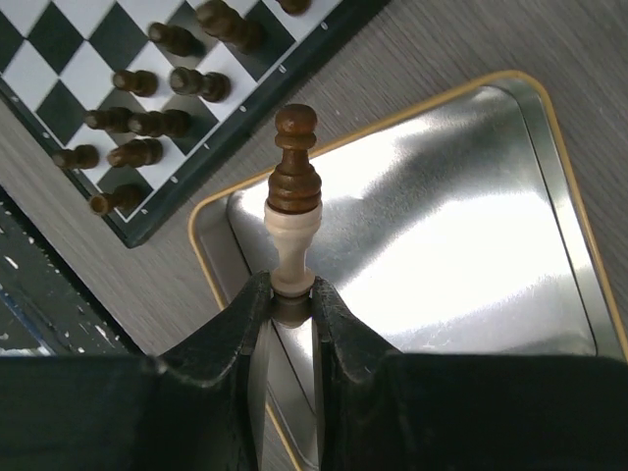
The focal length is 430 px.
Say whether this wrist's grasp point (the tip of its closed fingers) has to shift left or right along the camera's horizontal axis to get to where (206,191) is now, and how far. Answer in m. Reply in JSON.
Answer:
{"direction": "left", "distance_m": 0.063}

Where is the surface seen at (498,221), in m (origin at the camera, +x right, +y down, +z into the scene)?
(0.106, -0.008, 0.246)

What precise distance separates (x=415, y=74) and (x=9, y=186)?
0.991 ft

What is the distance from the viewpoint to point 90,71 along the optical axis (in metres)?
0.26

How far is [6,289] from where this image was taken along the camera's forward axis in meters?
0.33

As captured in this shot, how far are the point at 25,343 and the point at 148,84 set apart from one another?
0.805 ft

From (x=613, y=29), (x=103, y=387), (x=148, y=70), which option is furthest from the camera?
(x=148, y=70)

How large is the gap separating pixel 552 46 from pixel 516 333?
0.16 m

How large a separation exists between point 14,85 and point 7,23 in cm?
3.8

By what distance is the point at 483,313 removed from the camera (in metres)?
0.26

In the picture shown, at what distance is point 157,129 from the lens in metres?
0.23

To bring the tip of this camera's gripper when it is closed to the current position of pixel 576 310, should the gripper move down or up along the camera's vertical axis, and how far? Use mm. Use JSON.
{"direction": "down", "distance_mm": 26}

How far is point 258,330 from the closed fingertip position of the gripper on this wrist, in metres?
0.06

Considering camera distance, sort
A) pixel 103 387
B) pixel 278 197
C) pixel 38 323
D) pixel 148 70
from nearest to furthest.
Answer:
1. pixel 103 387
2. pixel 278 197
3. pixel 148 70
4. pixel 38 323

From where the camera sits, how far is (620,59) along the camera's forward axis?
0.714 feet

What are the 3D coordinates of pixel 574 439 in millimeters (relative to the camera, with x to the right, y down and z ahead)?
(19, 15, 31)

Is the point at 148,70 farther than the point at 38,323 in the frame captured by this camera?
No

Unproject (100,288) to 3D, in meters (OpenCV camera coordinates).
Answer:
(-0.163, 0.041, 0.316)

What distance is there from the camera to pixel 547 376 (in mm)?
34

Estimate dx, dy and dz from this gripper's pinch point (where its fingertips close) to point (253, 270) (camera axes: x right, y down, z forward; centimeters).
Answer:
(-3.2, 0.6, 13.2)

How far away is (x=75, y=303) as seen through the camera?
1.063ft

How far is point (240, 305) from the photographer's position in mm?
110

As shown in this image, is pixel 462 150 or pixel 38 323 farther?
pixel 38 323

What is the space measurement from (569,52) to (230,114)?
0.605 ft

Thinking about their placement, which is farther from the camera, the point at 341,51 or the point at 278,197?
the point at 341,51

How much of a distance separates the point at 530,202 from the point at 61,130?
0.966ft

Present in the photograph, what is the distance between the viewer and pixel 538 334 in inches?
10.07
